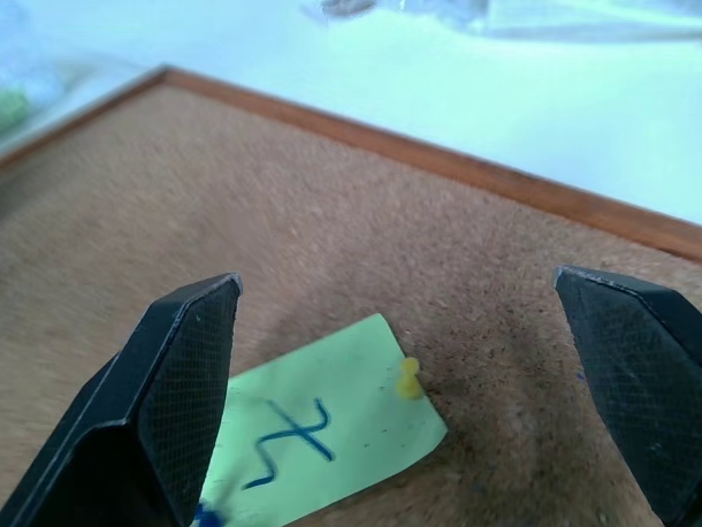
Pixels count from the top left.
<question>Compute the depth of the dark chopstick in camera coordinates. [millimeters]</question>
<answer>Not in this picture</answer>
<question>Distance of the spot at x=364, y=346 from the lens in millimeters?</question>
<answer>154</answer>
<question>Where in the image can you see the blue pushpin?</question>
<answer>x=208, y=521</answer>
<question>what is distance of the spot at x=326, y=298 to the camera
[millimeters]</question>
<answer>171</answer>
<question>What's farther from the viewpoint: the yellow pushpin or the spot at x=353, y=213?</question>
<answer>spot at x=353, y=213</answer>
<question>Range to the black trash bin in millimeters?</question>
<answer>Not visible</answer>
